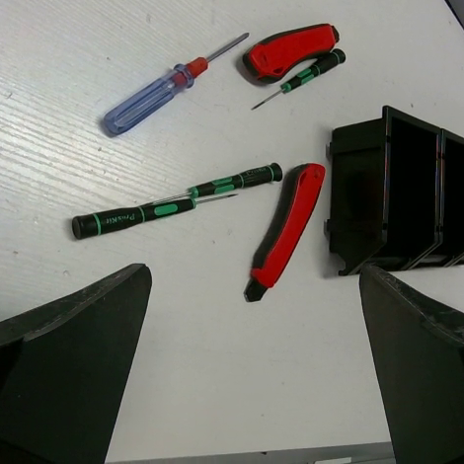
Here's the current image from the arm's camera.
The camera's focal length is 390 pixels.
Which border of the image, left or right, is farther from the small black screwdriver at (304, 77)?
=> left
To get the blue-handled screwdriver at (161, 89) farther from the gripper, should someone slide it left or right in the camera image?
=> left
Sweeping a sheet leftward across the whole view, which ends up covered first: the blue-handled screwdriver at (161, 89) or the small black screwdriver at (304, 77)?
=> the small black screwdriver
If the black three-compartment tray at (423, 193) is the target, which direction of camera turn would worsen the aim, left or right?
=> left
